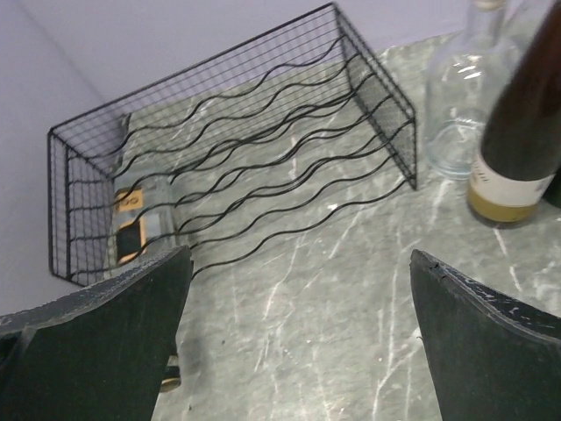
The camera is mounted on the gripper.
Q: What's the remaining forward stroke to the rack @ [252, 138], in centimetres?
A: 35.9 cm.
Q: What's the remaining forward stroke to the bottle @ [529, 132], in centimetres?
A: 15.8 cm.
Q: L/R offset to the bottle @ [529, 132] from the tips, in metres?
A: Right 0.173 m.
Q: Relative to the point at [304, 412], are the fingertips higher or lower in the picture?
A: Higher.
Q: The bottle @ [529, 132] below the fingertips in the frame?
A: No.
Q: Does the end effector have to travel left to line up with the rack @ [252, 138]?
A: Yes.
